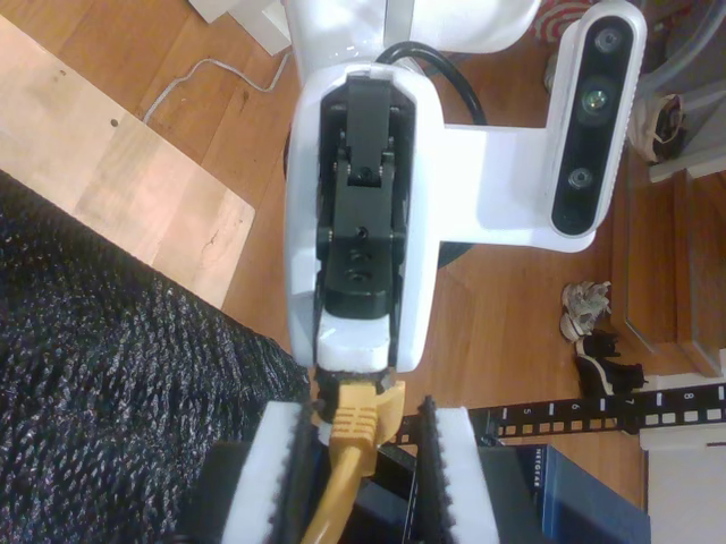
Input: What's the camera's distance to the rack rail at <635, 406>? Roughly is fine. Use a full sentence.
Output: The rack rail at <635, 406> is at a depth of 54 centimetres.
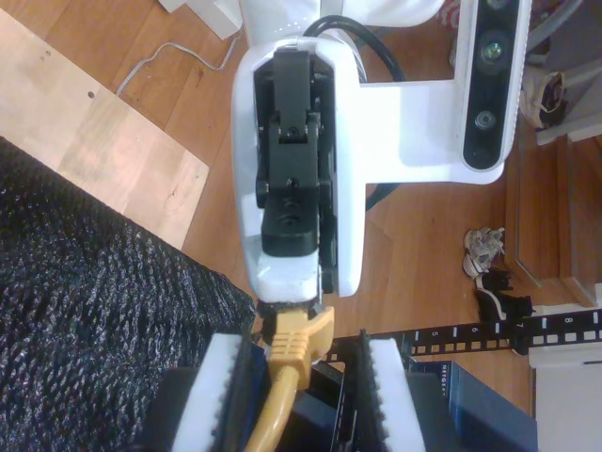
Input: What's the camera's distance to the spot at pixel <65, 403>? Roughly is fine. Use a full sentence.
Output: The spot at pixel <65, 403> is at a depth of 49 centimetres.
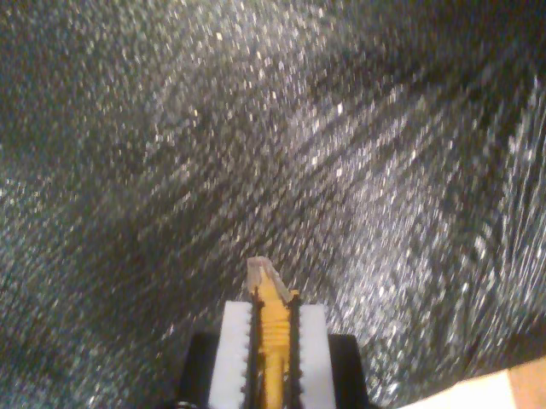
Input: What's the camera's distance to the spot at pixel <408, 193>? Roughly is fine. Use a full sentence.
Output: The spot at pixel <408, 193> is at a depth of 32 centimetres.
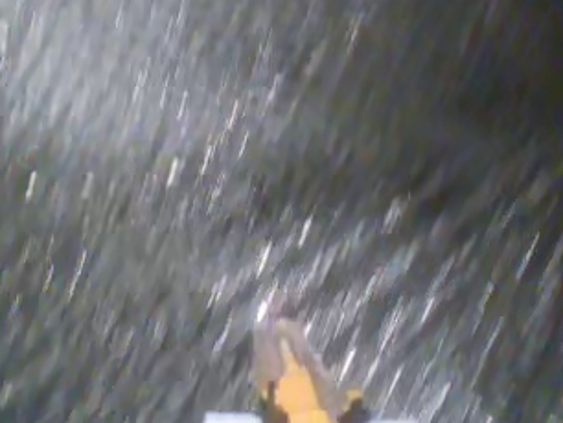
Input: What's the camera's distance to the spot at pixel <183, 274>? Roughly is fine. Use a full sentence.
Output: The spot at pixel <183, 274> is at a depth of 40 centimetres.
